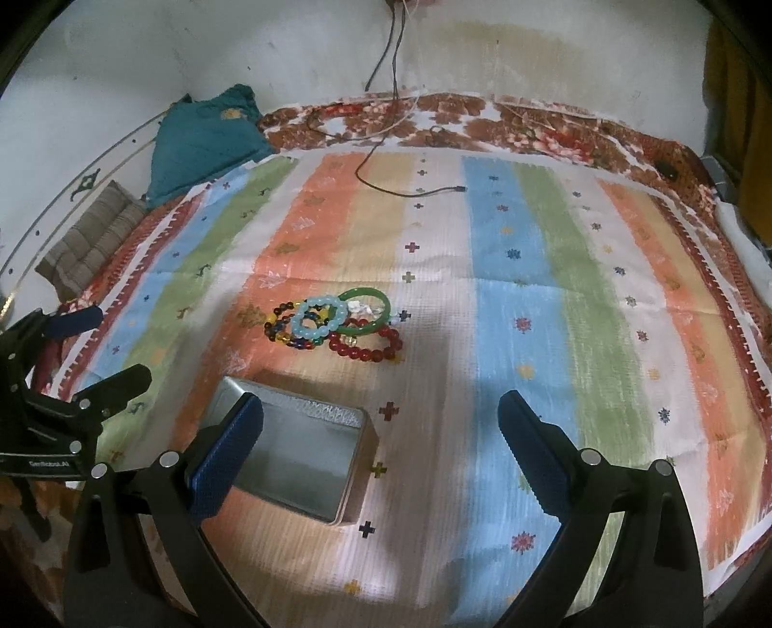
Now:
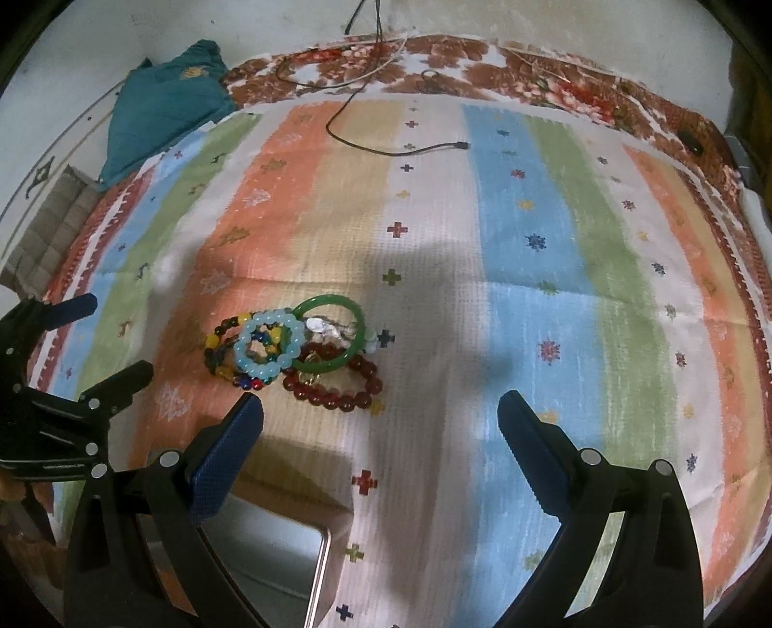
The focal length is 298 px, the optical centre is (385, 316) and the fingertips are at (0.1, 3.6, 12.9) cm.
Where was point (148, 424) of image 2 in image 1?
[207, 378]
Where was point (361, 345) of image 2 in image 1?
[387, 319]
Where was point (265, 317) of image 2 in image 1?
[317, 300]
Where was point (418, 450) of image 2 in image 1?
[428, 387]
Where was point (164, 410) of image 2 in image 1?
[224, 367]
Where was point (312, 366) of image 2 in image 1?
[352, 331]
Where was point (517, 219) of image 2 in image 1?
[500, 239]
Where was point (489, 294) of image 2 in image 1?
[477, 286]
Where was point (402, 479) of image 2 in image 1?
[417, 407]
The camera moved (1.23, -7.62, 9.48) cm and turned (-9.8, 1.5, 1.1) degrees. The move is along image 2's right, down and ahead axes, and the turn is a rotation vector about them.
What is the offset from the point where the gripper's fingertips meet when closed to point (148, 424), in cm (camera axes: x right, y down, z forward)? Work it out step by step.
Match in image 1: (207, 378)
Lens distortion: too large to triangulate
Estimated depth: about 20.3 cm
Right of the camera: about -22.8 cm
Down from the camera: about 10.4 cm
From the fingertips = (right, down, depth) - fingertips = (-22.8, 10.4, 20.3) - (0.1, 3.6, 12.9) = (-22.9, 6.8, 7.4) cm
Between the fingers? no
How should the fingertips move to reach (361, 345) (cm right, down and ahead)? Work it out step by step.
Match in image 1: (387, 319)
Lens distortion: small
Corrected for the turn = (387, 319) rotated by (9.8, -1.5, -1.1) degrees = (379, 268)
Parallax in y = 268 - 345 = -77 px
Pixels from centre = 268 - 316 = -48 px
Depth = (focal length * move down - pixels from centre * move ahead) / parallax = (298 * (-7.62) - (-48) * 9.48) / (-77) = (-2270.76 - (-455.04)) / (-77) = -1815.72 / (-77) = 23.6 cm
Right of the camera = (x - centre x) * depth / focal length = (361 - 385) * 23.6 / 298 = -1.9 cm
Down from the camera = (y - centre y) * depth / focal length = (345 - 316) * 23.6 / 298 = 2.3 cm
From the fingertips = (right, down, depth) - fingertips = (-1.9, 2.3, 23.6) - (0.1, 3.6, 12.9) = (-2.0, -1.3, 10.7) cm
Between the fingers? no
